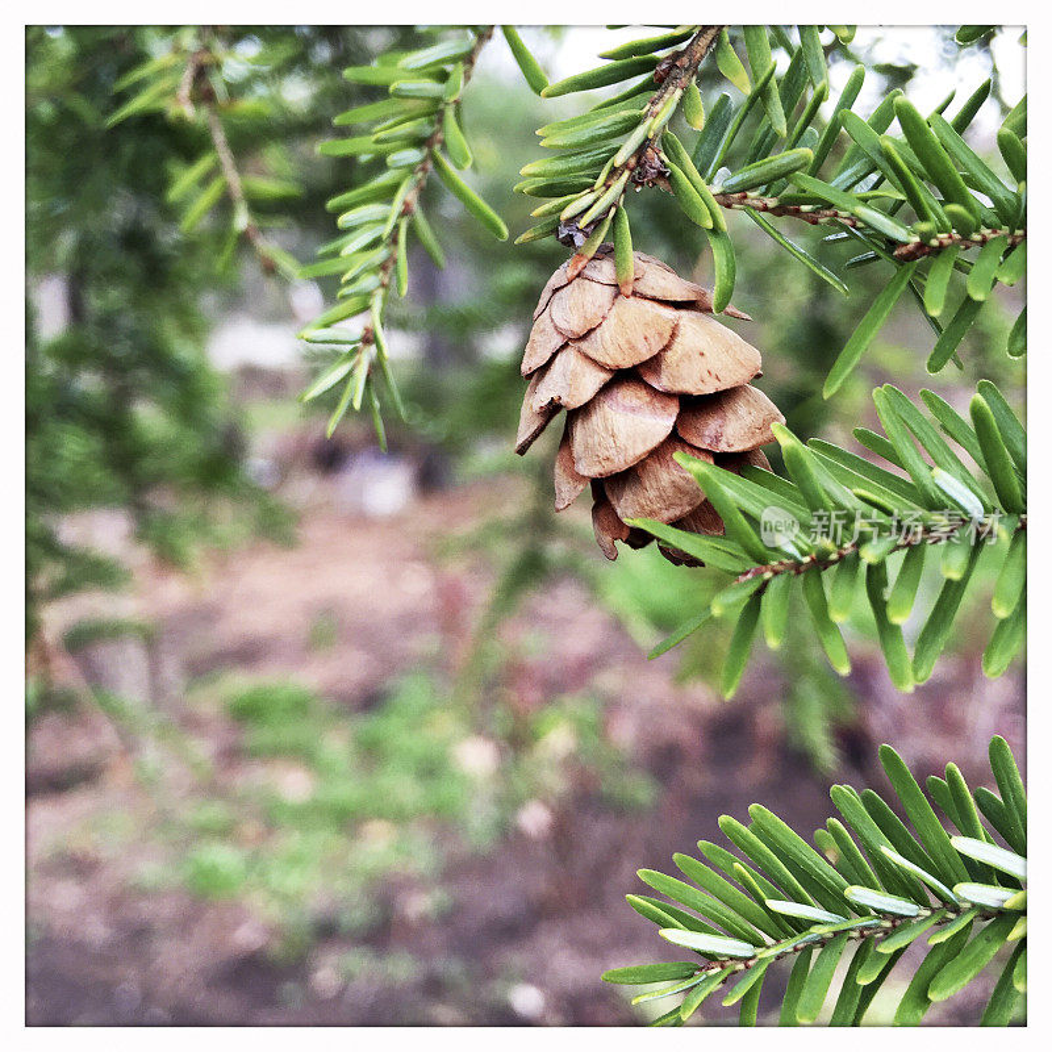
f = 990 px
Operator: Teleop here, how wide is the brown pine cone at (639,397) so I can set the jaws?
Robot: 0.6 inches
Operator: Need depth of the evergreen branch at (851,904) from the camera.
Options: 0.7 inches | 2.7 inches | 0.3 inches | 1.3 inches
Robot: 2.7 inches
